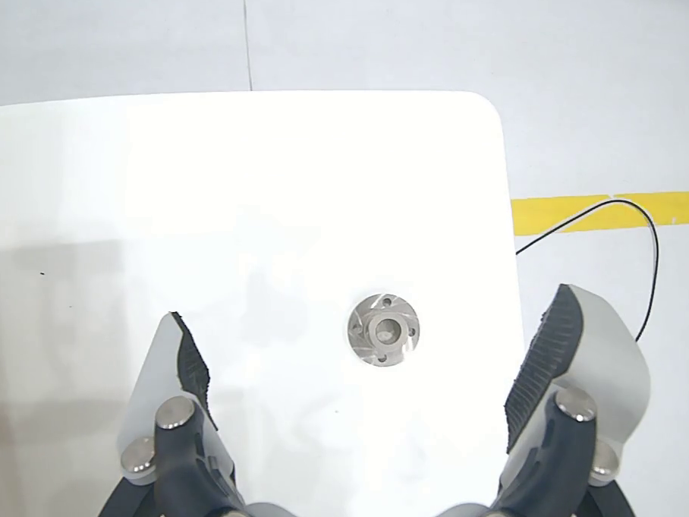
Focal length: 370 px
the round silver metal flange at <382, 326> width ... 5.6 centimeters
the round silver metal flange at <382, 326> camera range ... 27.8 centimeters
